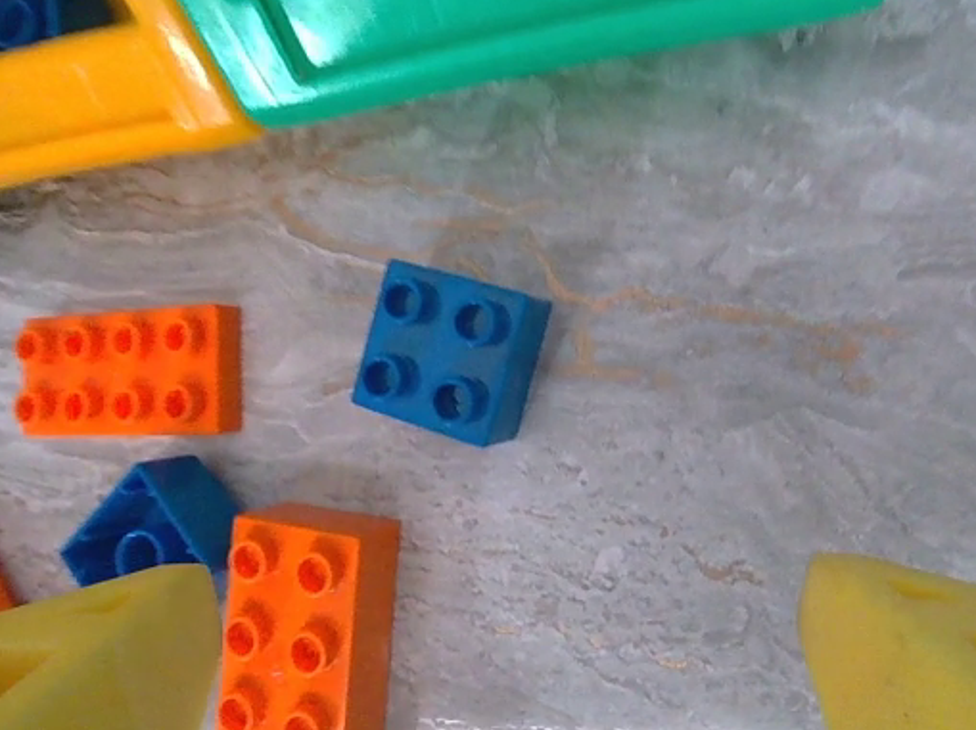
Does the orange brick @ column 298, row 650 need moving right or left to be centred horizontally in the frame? right
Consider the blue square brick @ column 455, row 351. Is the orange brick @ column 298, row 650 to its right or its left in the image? left
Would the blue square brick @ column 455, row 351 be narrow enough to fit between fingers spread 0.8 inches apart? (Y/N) N
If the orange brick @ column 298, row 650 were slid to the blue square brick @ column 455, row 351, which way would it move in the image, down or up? up
